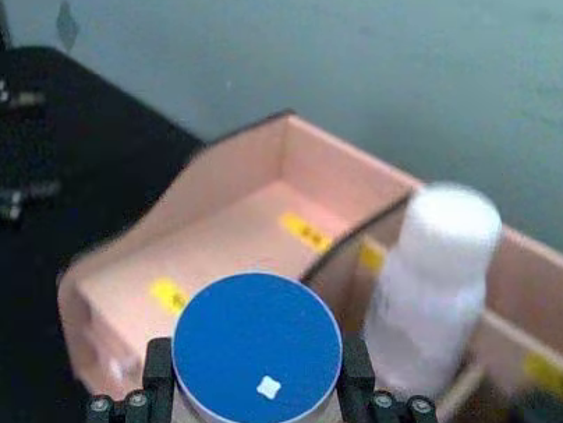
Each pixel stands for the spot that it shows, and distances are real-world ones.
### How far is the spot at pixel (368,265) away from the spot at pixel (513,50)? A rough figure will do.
7 in

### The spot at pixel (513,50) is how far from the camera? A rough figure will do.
14 in

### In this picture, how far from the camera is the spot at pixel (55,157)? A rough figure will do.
22 in

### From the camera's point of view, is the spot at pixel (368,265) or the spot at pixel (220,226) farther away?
the spot at pixel (220,226)

